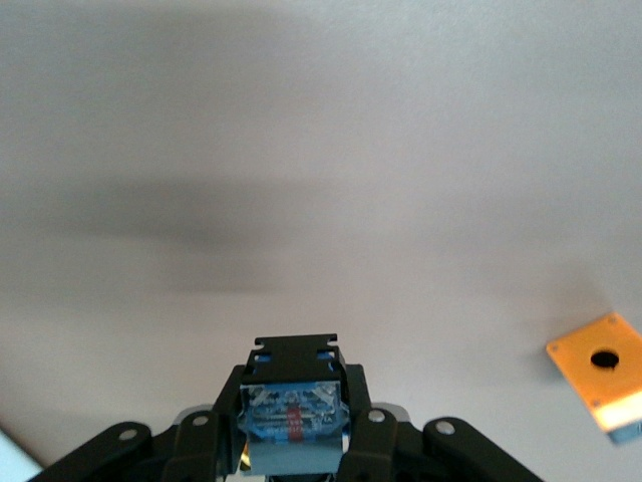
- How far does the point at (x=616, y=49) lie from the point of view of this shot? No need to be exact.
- Around 25 centimetres.
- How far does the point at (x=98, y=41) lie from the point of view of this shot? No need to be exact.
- Around 23 centimetres.
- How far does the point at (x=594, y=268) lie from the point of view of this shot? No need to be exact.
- Around 33 centimetres.
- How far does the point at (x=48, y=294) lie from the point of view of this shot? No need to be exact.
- Around 33 centimetres.
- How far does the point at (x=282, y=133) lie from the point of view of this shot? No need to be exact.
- Around 27 centimetres.
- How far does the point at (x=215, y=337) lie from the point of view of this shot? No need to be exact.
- Around 36 centimetres.
